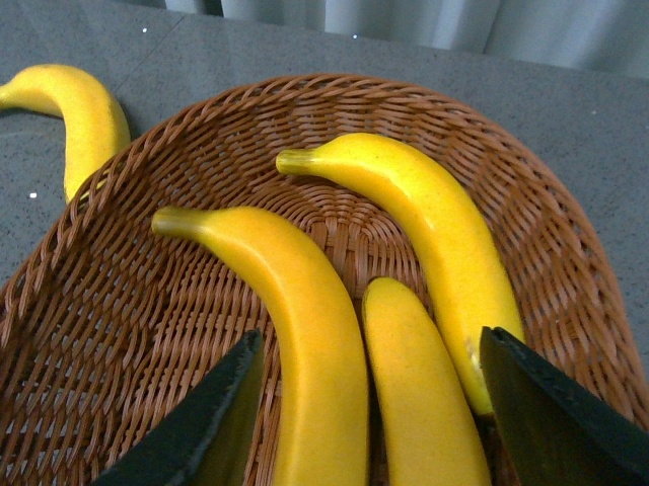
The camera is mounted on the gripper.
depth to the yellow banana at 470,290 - 19.8 centimetres
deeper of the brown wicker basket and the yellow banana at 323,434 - The brown wicker basket
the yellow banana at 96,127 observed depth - 26.7 centimetres
